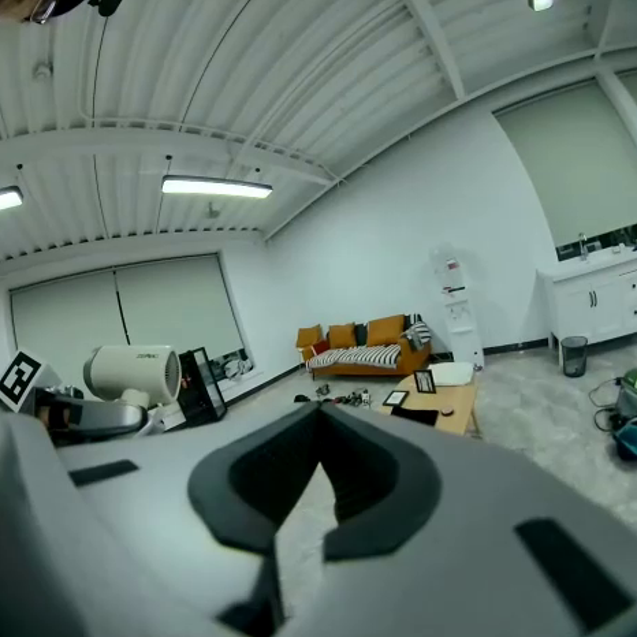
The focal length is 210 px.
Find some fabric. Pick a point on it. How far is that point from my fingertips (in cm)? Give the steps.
Where the fingertips would meet: pixel (311, 403), depth ≈ 10.7 cm
Fabric: pixel (384, 331), depth ≈ 247.1 cm
Forward = object depth - fingertip depth = 247.1 - 10.7 = 236.4 cm
Right of the fingertips ≈ 74.9 cm
Down from the fingertips ≈ 26.3 cm
Straight-line distance = √(forward² + right² + down²) = √(236.4² + 74.9² + 26.3²) = 249.4 cm
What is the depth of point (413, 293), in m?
2.354
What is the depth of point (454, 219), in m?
1.887
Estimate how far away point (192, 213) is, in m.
2.423
